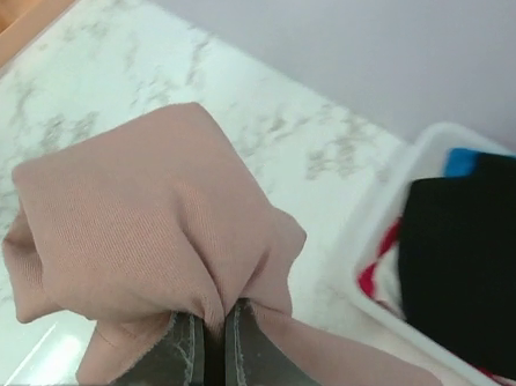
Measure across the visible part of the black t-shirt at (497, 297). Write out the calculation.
Physical size ≈ 23.6 cm
Edges: (497, 156), (497, 375)
Size in pixels = 375 - 156 = 219 px
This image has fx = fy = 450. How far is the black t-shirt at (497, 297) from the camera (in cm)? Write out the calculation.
Depth = focal length × physical size / size in pixels = 450 × 23.6 / 219 = 48.5 cm
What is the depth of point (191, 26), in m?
0.71
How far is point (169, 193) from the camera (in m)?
0.13
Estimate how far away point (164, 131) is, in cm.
15.0
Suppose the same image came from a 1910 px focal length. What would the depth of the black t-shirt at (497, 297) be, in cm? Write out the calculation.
Depth = focal length × physical size / size in pixels = 1910 × 23.6 / 219 = 205.8 cm
